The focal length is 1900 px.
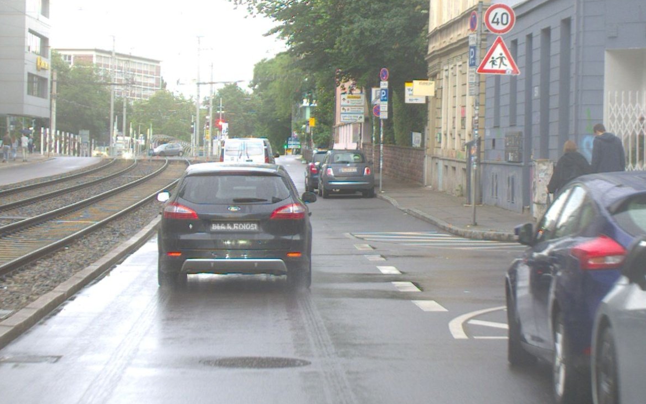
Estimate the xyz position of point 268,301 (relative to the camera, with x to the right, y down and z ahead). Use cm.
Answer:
(-61, 109, 2108)

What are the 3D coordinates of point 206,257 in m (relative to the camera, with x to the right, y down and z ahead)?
(-1.29, 0.61, 21.04)

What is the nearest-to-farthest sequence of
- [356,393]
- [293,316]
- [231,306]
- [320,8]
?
[356,393]
[293,316]
[231,306]
[320,8]

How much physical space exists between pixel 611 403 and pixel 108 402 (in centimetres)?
347

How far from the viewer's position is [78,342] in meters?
16.1

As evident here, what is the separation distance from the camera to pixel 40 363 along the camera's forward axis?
14.6 metres

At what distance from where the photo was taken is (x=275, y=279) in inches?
865

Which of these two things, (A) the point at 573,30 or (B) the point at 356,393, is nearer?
(B) the point at 356,393

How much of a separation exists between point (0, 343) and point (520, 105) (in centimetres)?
3145

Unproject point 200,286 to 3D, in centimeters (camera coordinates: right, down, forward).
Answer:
(-148, 102, 2292)

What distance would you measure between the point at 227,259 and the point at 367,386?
770 cm

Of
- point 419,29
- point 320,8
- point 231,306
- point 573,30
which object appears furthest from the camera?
point 320,8

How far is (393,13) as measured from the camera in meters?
67.2

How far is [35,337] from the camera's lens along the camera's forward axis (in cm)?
1621

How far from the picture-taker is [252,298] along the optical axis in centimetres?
2131

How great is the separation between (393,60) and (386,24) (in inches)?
56.8

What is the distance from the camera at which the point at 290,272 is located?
69.2 feet

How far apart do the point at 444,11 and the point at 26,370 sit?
5273 cm

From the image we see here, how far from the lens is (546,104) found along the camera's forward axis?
137ft

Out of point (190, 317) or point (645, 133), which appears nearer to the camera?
point (190, 317)

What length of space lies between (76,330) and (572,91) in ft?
71.2

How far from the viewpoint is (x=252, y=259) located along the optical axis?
828 inches

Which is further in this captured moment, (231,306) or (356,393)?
(231,306)
